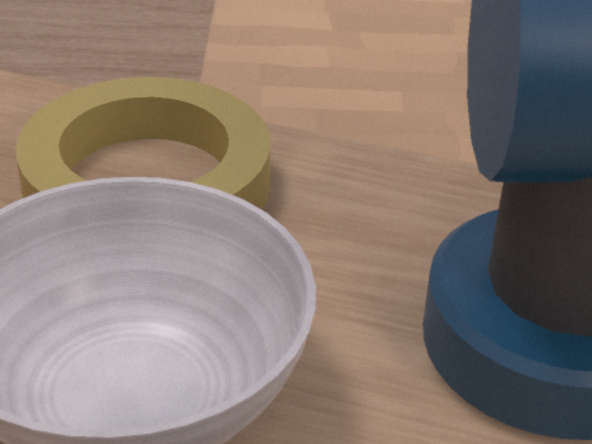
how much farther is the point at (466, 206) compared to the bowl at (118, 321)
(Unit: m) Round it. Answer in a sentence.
The camera's distance to the point at (466, 206) is greater than its distance to the bowl at (118, 321) by 0.08 meters.
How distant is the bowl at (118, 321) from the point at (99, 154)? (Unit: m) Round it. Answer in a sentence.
The actual distance between the point at (99, 154) and the bowl at (118, 321) is close to 0.13 meters.
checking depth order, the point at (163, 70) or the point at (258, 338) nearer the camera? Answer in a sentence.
The nearer to the camera, of the point at (163, 70) and the point at (258, 338), is the point at (258, 338).
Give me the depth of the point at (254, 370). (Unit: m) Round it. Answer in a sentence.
Measured from the camera, the point at (254, 370) is 0.42 meters away.
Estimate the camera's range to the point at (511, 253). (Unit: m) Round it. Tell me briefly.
The point at (511, 253) is at a depth of 0.41 meters.
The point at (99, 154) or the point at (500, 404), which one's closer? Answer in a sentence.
In the comparison between the point at (500, 404) and the point at (99, 154), the closer to the camera is the point at (500, 404).
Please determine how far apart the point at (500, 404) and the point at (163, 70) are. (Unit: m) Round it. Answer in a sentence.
The point at (500, 404) and the point at (163, 70) are 2.03 meters apart.
